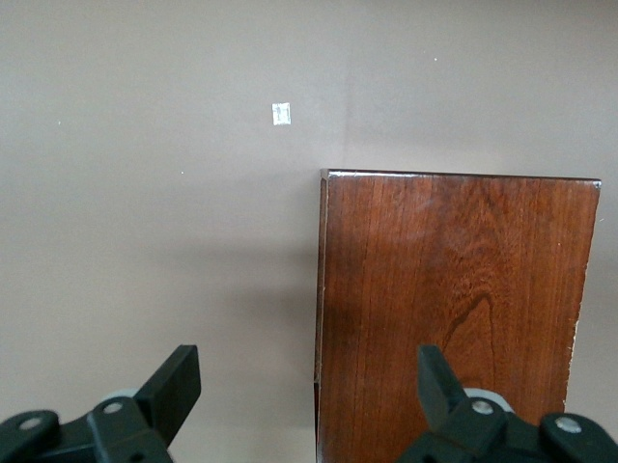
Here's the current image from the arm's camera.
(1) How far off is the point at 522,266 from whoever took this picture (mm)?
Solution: It's roughly 358 millimeters from the lens.
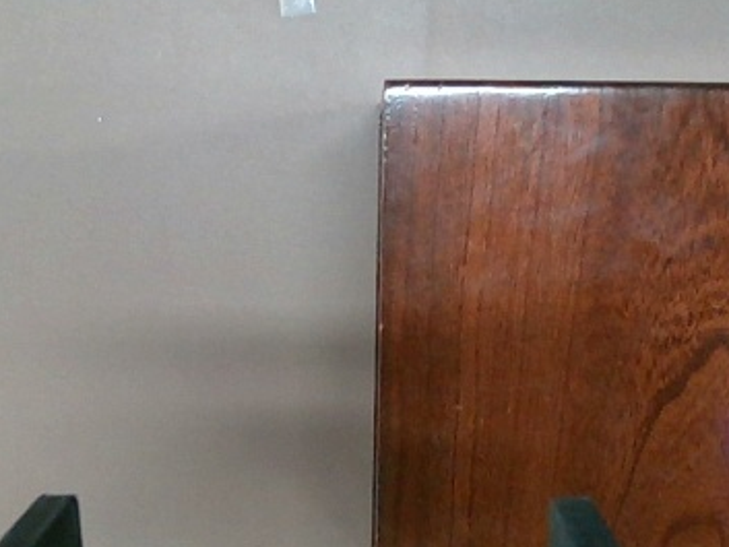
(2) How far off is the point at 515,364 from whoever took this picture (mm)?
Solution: It's roughly 378 millimeters from the lens.
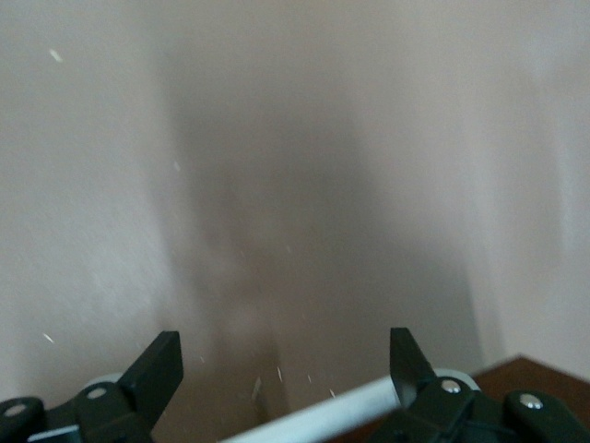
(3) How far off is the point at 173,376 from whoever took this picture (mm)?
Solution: It's roughly 135 millimeters from the lens.
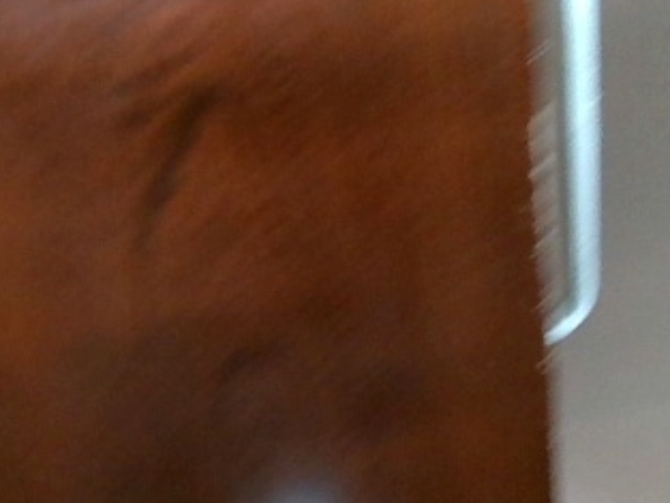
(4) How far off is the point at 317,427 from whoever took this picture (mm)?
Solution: It's roughly 304 millimeters from the lens.
